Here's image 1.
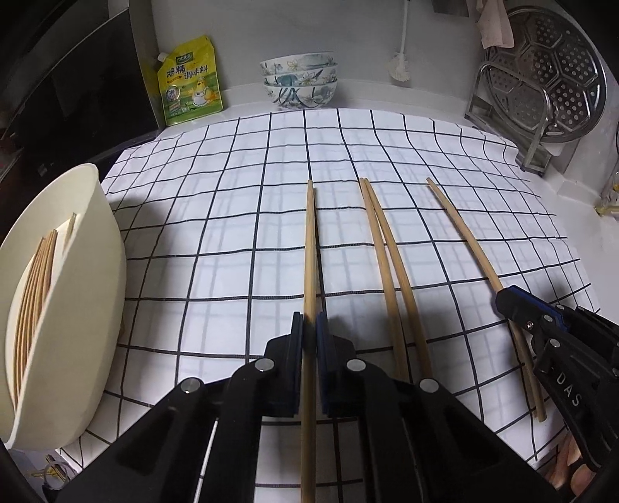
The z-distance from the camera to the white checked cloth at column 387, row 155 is 10 inches.
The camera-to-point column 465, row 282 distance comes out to 6 inches.
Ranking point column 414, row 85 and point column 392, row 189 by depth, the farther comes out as point column 414, row 85.
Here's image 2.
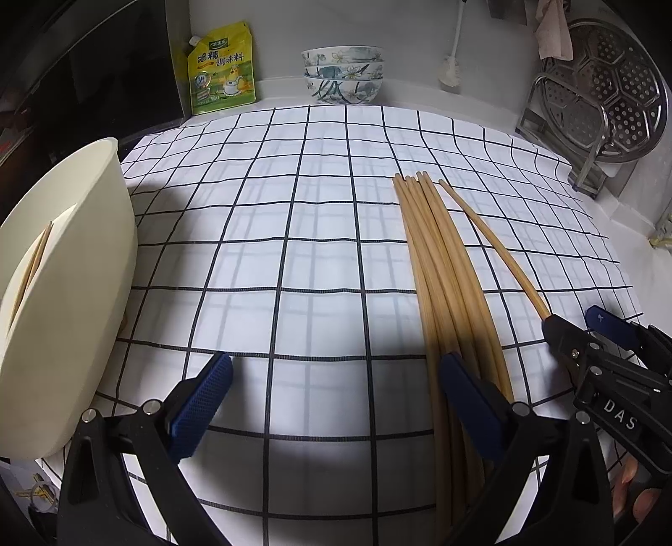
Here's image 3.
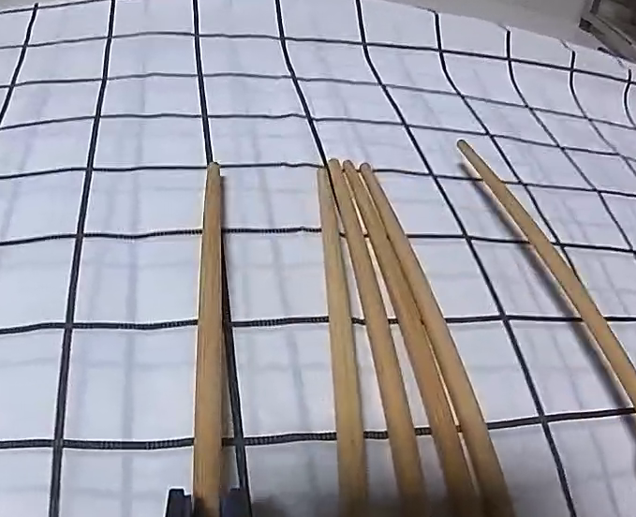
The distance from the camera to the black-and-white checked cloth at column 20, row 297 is 6 inches.
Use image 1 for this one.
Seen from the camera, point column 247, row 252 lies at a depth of 7 inches.
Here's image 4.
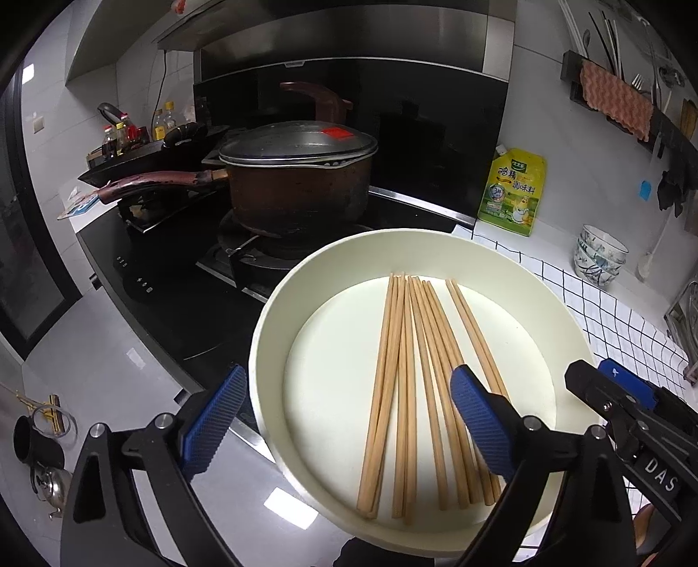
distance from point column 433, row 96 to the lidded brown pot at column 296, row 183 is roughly 13 inches
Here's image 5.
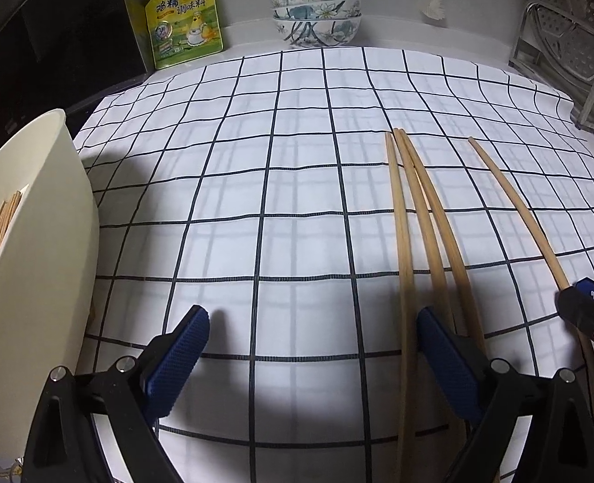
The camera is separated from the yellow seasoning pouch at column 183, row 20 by 12 inches.
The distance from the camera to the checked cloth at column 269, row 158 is 7 inches.
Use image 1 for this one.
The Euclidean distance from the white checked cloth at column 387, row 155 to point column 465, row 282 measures 7 inches.
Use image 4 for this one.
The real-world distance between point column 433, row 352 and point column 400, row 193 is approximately 16 inches.
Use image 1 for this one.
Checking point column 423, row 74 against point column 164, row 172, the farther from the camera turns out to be point column 423, row 74.
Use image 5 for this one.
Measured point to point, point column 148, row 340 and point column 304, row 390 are 3 inches apart.
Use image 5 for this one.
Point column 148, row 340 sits 5 inches from the camera.
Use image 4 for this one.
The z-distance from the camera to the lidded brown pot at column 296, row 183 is 9 inches.
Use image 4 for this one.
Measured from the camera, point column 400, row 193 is 21 inches away.
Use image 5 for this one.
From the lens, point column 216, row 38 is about 13 inches away.
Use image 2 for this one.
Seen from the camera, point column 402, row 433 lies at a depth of 4 inches.
